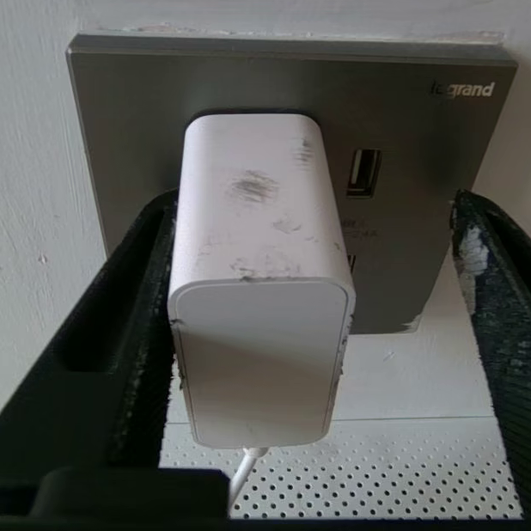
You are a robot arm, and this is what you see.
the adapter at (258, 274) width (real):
2.7 cm
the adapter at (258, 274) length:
6.6 cm
